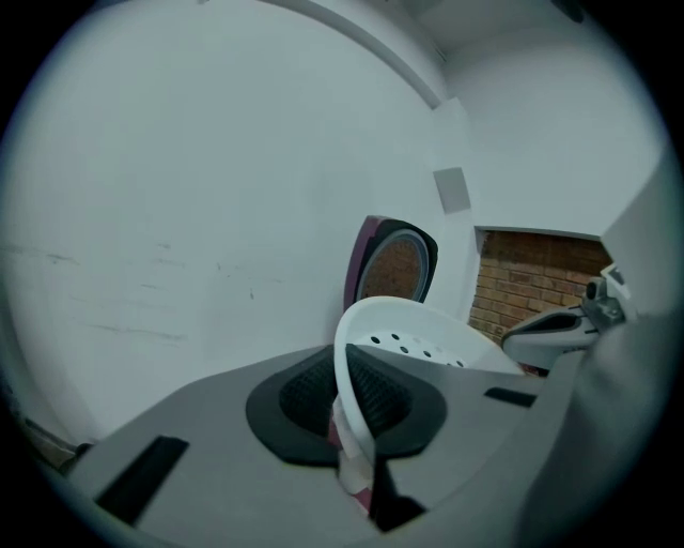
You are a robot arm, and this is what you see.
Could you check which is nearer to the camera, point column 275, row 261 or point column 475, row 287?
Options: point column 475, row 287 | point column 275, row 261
point column 275, row 261
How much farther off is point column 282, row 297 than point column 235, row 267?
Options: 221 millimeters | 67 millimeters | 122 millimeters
67 millimeters
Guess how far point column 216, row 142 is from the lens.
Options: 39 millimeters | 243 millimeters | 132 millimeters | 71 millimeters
243 millimeters
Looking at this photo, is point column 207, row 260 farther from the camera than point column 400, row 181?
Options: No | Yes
No
